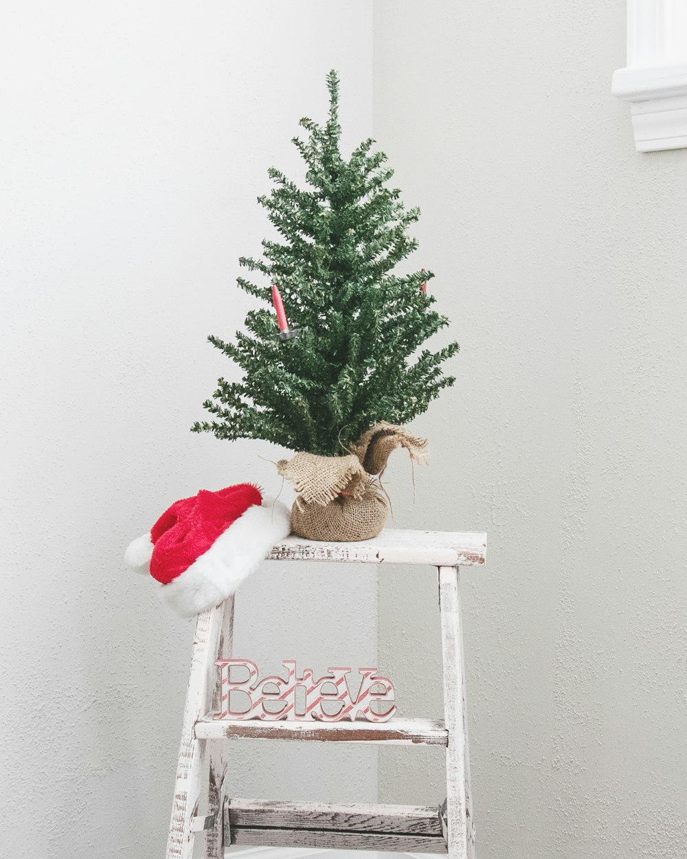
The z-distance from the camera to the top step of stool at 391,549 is 1.9 m.
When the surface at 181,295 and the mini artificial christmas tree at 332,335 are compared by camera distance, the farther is the surface at 181,295.
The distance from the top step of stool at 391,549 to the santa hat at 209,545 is 0.3 m.
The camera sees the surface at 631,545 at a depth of 2.3 m.
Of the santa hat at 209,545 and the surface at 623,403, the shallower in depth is the santa hat at 209,545.
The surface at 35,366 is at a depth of 2.1 m.
